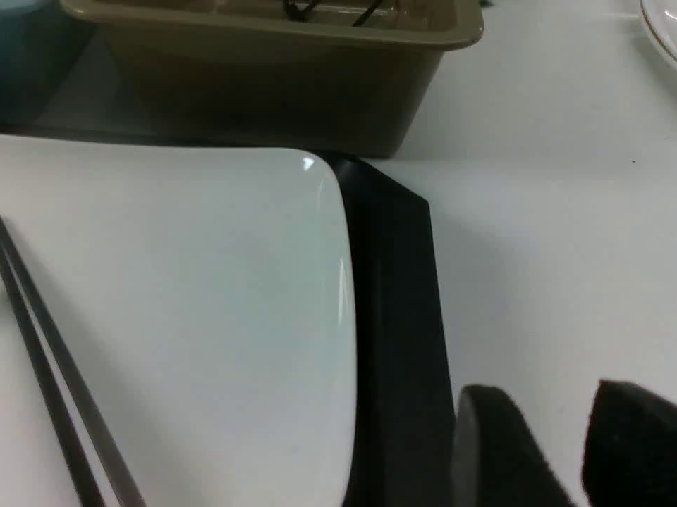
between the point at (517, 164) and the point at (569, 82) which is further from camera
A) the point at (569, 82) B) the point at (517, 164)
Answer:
A)
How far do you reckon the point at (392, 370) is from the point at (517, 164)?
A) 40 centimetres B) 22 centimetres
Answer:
B)
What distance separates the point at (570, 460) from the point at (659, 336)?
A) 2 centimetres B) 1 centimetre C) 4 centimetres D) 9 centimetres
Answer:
D)
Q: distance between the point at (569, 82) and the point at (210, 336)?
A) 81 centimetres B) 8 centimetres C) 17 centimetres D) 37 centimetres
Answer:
D)
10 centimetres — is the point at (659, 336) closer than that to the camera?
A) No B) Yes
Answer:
A)
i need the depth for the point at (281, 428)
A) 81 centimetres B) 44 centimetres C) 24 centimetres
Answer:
C)
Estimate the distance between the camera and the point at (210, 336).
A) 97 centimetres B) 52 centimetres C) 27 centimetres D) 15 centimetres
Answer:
C)
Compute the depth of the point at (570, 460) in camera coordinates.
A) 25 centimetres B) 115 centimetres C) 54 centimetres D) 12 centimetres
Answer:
A)
